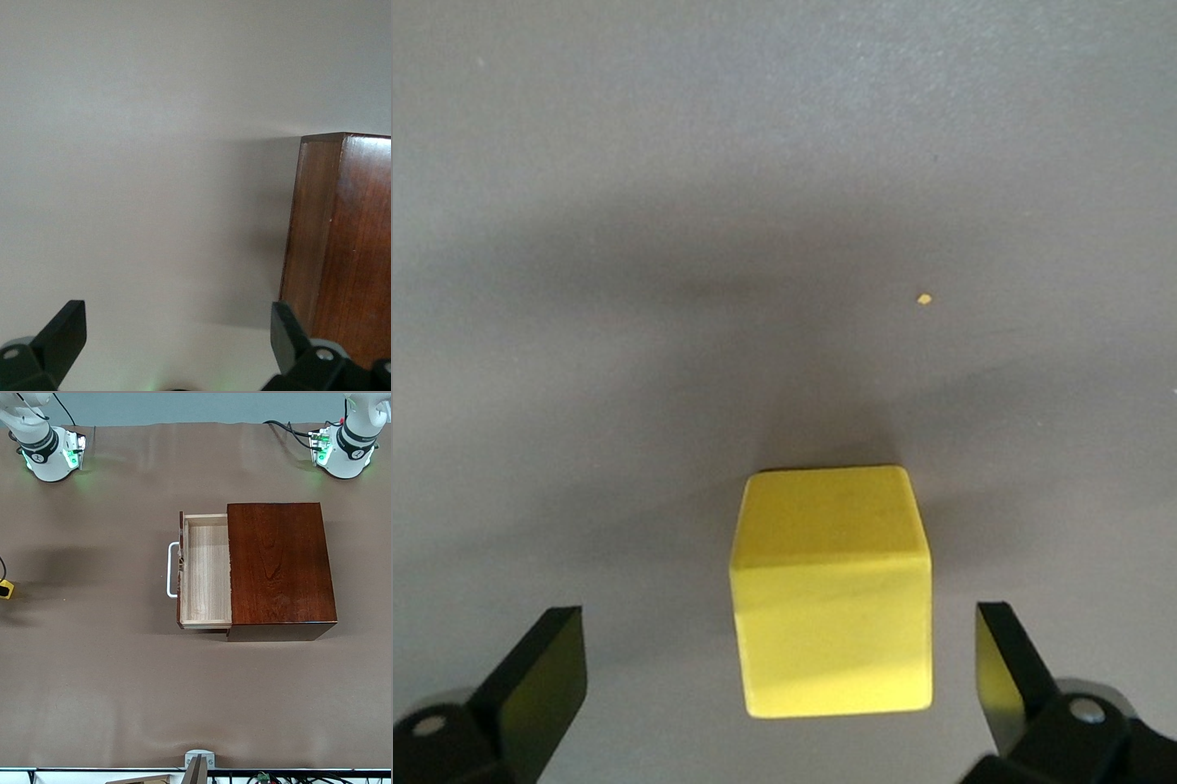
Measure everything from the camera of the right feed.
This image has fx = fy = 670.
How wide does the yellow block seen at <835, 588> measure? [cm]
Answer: Looks like 4.9 centimetres.
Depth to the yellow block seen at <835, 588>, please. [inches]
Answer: It's about 6.3 inches away.
